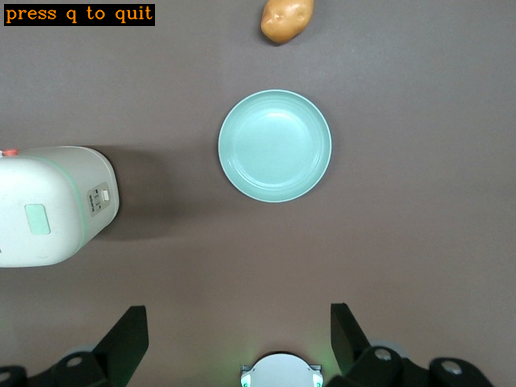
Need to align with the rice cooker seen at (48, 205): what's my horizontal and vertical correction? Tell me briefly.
Translate 281 millimetres left and 3 millimetres up.
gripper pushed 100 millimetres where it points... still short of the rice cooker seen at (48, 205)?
yep
